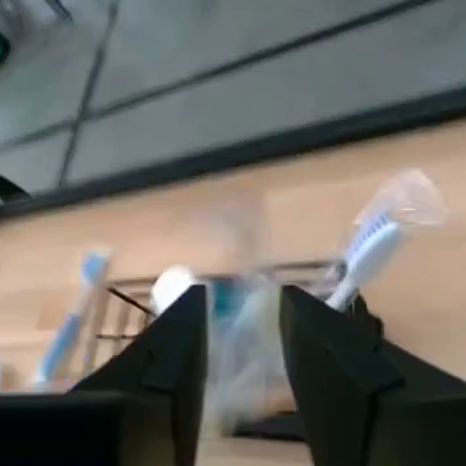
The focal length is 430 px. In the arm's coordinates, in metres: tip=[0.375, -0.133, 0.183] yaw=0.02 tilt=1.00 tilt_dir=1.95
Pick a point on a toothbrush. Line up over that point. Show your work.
Toothbrush: at (95, 263)
Going straight down, the gripper lands at: (380, 409)
Offset right in the image: about -0.245 m
Offset up in the image: about 0.156 m
Image right, in the arm's axes = (cos(yaw), sin(yaw)) = (cos(0.02), sin(0.02)) = (1.000, 0.020)
Image up, in the arm's axes = (-sin(yaw), cos(yaw)) = (-0.020, 1.000)
Move = offset right * image right + offset up * image up = -0.245 * (1.000, 0.020) + 0.156 * (-0.020, 1.000) = (-0.248, 0.151) m
New position = tip + move = (0.375, -0.133) + (-0.248, 0.151) = (0.127, 0.018) m
Length of the move = sqrt((-0.248)^2 + 0.151^2) = 0.290 m
Lined up before the move (within 0.02 m)? 0.290 >= 0.02, so no
